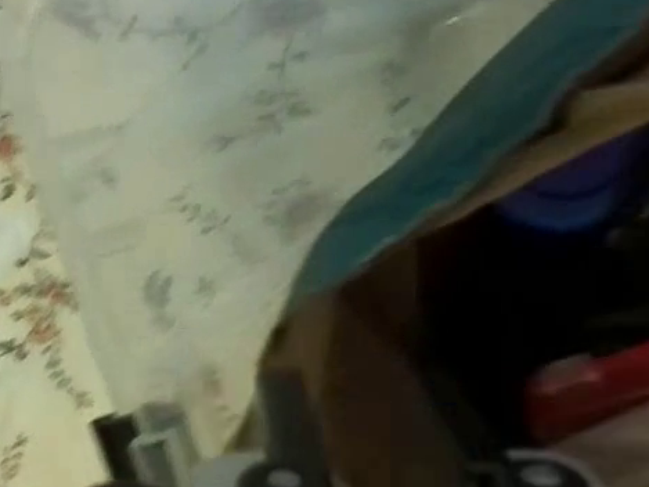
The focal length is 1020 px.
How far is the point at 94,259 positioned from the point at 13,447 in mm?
136

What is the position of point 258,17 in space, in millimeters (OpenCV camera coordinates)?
(-33, -109, 498)

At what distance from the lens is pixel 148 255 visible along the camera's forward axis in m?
0.542

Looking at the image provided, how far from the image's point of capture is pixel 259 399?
0.160 m

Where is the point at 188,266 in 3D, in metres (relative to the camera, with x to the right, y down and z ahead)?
(-0.073, 0.012, 0.538)

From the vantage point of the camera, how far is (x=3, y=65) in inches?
20.89

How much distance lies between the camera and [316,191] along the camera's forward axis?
51.3cm

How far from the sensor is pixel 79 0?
0.516 metres

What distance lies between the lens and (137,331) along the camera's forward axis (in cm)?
55.4

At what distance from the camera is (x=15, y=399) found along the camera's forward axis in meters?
0.583

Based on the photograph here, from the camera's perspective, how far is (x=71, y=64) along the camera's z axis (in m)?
0.526

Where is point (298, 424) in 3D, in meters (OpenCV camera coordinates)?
(-0.004, 0.026, 0.147)

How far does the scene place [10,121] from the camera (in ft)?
1.800
